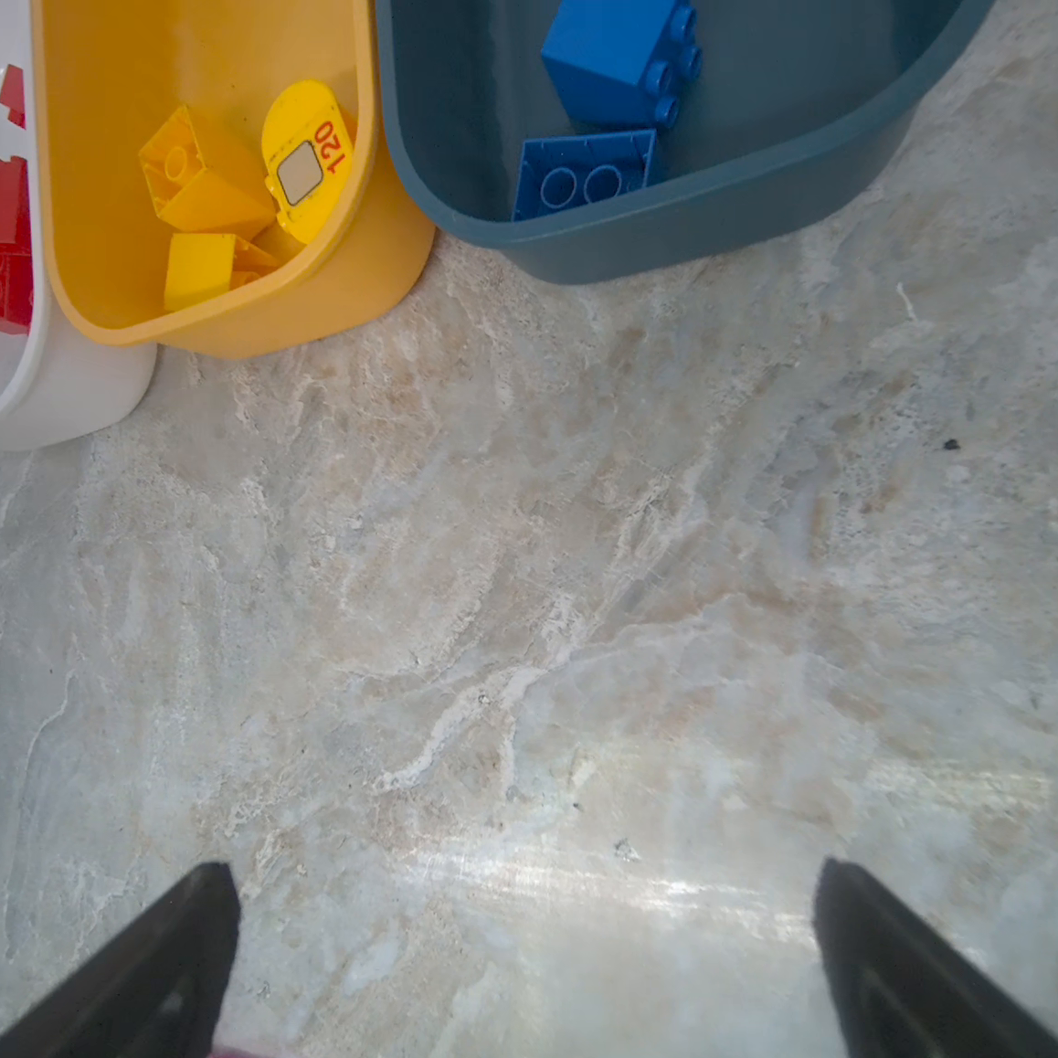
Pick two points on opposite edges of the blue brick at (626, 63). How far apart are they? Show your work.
True size ≈ 5.2 cm
Edges: (544, 63), (701, 63)
Apparent size = 701 - 544 = 157 px
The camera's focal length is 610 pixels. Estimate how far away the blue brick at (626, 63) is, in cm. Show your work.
Distance from the camera = focal length · true size / apparent size = 610 · 5.2 / 157 = 20.2 cm
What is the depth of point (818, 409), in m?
0.203
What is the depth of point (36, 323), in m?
0.254
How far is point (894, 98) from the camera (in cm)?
13.8
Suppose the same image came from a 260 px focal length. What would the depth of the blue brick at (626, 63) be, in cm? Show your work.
Distance from the camera = focal length · true size / apparent size = 260 · 5.2 / 157 = 8.6 cm
